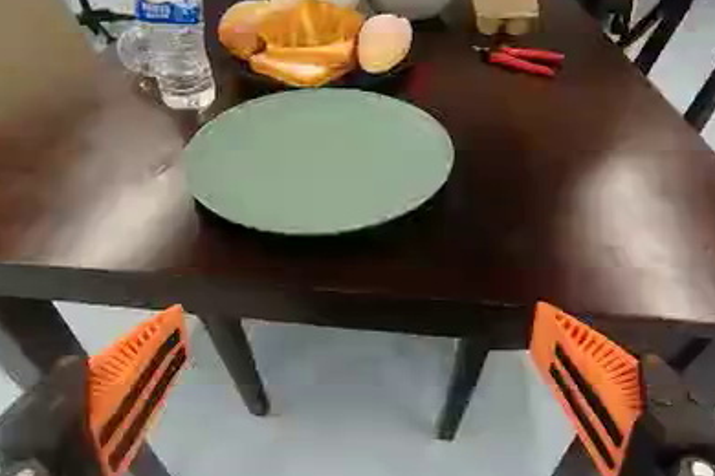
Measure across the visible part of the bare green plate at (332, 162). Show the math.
Physical size ≈ 24.4 cm
Edge pixels: (184, 162), (451, 162)
Apparent size = 451 − 184 = 267 px
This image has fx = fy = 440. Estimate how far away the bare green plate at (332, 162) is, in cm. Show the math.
Distance = focal length × physical size / apparent size = 440 × 24.4 / 267 = 40.2 cm
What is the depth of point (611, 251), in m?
0.336
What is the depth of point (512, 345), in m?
0.327
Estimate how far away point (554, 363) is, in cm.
16.3
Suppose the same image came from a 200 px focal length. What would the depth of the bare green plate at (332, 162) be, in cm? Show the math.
Distance = focal length × physical size / apparent size = 200 × 24.4 / 267 = 18.3 cm
